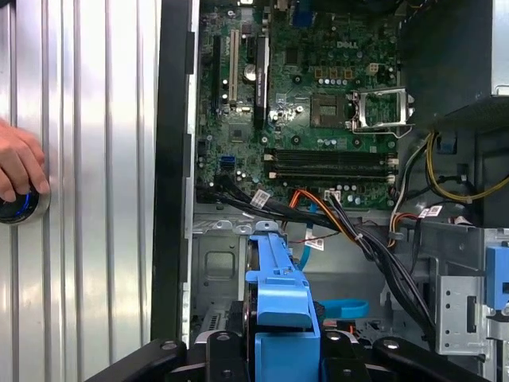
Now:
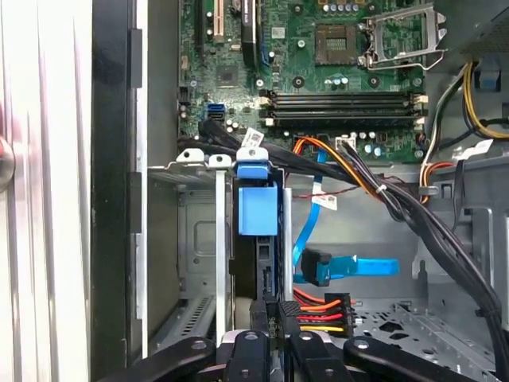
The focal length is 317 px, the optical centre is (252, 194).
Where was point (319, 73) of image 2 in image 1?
[313, 133]
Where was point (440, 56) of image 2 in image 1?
[409, 128]
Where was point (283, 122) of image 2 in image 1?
[283, 176]
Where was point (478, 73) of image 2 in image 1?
[439, 138]
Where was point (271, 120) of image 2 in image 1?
[274, 174]
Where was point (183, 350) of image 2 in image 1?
on the gripper
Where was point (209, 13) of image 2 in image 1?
[225, 81]
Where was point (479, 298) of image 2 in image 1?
[424, 327]
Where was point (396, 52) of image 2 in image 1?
[376, 119]
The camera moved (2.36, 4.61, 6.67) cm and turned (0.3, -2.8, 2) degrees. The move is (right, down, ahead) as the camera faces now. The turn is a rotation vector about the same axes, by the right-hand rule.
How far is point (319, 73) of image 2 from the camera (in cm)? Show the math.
Match in image 1: (313, 133)
Lens distortion: small
With the camera's turn undone = (313, 133) rotated by (-0.3, 2.8, -2) degrees = (327, 132)
Parallax in y = 132 − 73 = 59 px
Pixels from centre = 132 − 194 = -62 px
Depth = (focal length × move down − pixels from centre × move ahead) ÷ parallax = (317 × 4.61 − (-62) × 6.67) ÷ 59 = (1461.37 − (-413.54)) ÷ 59 = 1874.91 ÷ 59 = 31.8 cm
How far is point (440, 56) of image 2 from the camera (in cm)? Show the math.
Match in image 1: (409, 128)
Lens distortion: small
With the camera's turn undone = (409, 128) rotated by (-0.3, 2.8, -2) degrees = (426, 122)
Parallax in y = 122 − 56 = 66 px
Pixels from centre = 122 − 194 = -72 px
Depth = (focal length × move down − pixels from centre × move ahead) ÷ parallax = (317 × 4.61 − (-72) × 6.67) ÷ 66 = (1461.37 − (-480.24)) ÷ 66 = 1941.61 ÷ 66 = 29.4 cm
